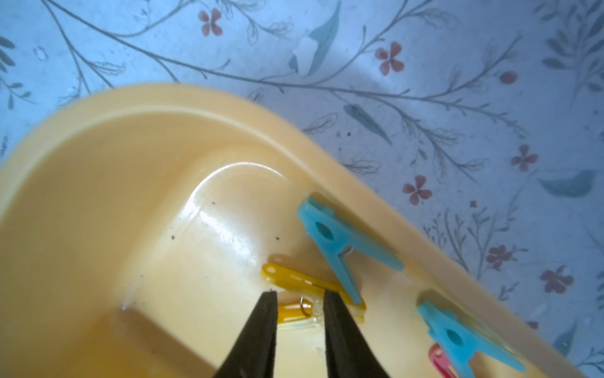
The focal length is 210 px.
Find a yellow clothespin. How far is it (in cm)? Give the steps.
Position in the image: (300, 314)
Endpoints: (301, 327), (318, 278)
Size in the image = √((318 − 301)² + (327 − 278)²) = 52 px
Real size ≈ 2.9 cm
Distance = focal length × real size / size in the image = 210 × 2.9 / 52 = 11.7 cm
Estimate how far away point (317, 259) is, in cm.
11.4
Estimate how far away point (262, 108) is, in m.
0.107
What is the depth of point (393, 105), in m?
0.106
